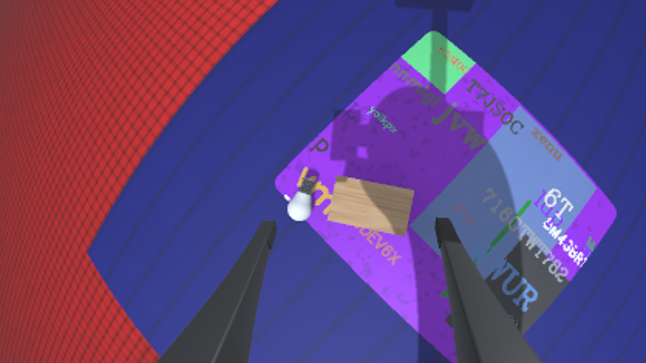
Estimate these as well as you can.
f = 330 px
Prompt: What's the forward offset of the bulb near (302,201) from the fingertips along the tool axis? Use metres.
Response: Roughly 0.107 m

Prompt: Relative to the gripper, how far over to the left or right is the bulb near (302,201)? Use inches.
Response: 2.0 in to the left

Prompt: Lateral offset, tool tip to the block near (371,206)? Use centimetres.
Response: 1.0 cm to the right

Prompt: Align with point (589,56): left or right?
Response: Right

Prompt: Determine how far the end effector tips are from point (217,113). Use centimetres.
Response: Roughly 24.9 cm

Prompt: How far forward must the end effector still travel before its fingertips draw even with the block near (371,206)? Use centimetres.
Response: Roughly 8.8 cm

